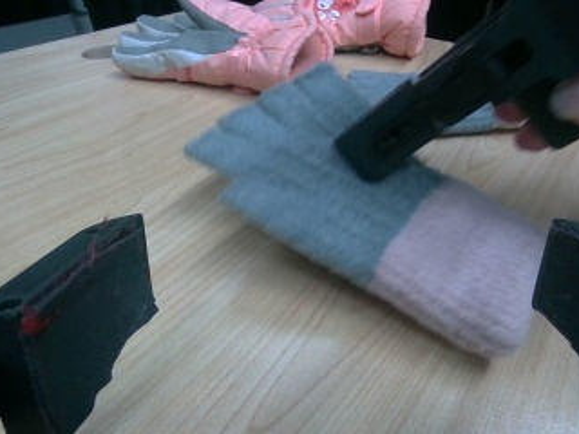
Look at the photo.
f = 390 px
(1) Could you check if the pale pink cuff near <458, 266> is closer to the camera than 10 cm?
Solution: No
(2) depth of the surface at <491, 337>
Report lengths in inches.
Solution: 5.0 in
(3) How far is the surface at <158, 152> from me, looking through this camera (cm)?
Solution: 25.5 cm
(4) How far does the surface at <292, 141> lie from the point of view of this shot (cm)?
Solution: 18.4 cm
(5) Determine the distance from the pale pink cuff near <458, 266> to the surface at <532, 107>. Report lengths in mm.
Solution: 61 mm
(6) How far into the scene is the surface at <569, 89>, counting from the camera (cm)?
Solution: 11.9 cm
